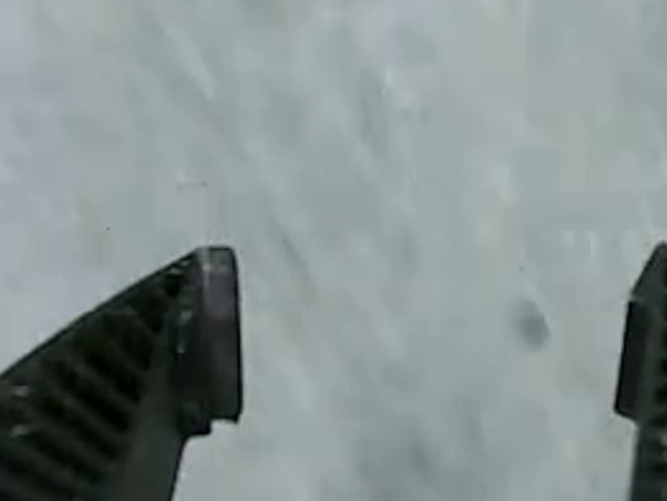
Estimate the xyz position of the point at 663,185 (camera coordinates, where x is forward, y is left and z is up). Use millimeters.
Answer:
(216, -60, 12)

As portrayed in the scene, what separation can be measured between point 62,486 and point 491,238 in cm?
13.0

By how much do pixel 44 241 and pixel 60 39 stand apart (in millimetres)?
41

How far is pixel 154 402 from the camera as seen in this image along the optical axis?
111 millimetres

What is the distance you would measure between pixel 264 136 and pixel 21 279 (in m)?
0.053

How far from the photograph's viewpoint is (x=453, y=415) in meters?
0.212

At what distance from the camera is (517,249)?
0.214 meters

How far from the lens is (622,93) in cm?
21.7

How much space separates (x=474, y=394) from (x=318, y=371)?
28 millimetres

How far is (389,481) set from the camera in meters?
0.211

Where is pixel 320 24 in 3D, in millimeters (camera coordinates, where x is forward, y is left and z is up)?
(224, 2, 44)

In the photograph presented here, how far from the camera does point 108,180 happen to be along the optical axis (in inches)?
8.77

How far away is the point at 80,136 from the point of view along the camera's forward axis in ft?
0.740

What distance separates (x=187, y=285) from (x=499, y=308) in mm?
100

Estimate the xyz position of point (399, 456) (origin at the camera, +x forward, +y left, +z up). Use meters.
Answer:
(0.211, -0.011, -0.036)

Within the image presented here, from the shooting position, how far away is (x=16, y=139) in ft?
0.740

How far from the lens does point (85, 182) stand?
0.223 m

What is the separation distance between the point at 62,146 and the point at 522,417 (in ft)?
0.328
